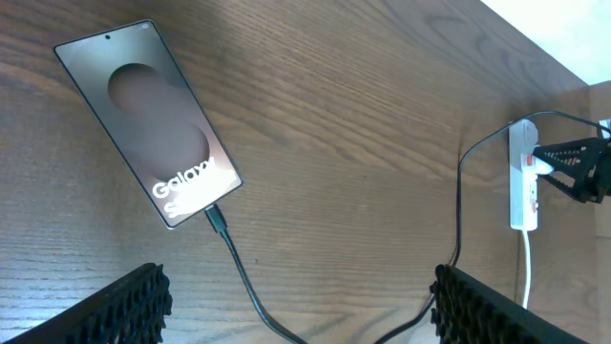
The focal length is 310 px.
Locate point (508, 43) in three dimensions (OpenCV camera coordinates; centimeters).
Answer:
(41.6, -26.9, 63.9)

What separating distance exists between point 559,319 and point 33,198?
3.011 ft

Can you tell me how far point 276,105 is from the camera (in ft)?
1.085

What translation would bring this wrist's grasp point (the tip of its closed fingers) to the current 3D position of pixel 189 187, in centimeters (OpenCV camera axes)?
(-10.3, -2.1, 17.4)

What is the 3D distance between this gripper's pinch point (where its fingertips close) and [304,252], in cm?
24.6

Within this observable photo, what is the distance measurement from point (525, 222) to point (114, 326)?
0.665 meters

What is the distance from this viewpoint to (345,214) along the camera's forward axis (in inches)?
14.54

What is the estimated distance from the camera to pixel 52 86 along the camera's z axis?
0.229 m

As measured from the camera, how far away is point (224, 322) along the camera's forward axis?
0.931ft

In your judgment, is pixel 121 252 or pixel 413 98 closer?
pixel 121 252

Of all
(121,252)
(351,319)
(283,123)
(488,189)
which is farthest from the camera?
(488,189)

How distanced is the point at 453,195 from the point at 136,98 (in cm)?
45.2

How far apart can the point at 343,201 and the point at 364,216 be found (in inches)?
1.50

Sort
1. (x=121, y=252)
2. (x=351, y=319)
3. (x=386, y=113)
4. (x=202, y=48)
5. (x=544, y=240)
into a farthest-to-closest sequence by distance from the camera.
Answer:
(x=544, y=240)
(x=386, y=113)
(x=351, y=319)
(x=202, y=48)
(x=121, y=252)

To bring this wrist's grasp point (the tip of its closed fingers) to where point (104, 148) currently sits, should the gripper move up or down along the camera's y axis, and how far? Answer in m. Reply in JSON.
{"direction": "up", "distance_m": 0.053}

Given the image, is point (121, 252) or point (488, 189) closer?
point (121, 252)

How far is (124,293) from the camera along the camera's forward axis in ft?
0.238

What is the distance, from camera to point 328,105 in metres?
0.369

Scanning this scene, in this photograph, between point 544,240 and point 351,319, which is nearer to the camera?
point 351,319

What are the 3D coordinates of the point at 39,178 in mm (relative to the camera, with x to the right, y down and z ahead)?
(-194, 4, 221)

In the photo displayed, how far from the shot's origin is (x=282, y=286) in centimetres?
31.9

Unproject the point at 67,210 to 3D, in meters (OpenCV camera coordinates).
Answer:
(-0.179, 0.028, 0.228)

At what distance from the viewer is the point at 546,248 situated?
2.166 feet

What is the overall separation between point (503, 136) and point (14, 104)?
0.696 metres

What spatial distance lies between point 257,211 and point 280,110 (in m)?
0.110

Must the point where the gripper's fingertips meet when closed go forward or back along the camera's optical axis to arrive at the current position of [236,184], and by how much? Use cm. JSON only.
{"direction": "forward", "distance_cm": 19.7}

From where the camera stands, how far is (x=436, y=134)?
1.575ft
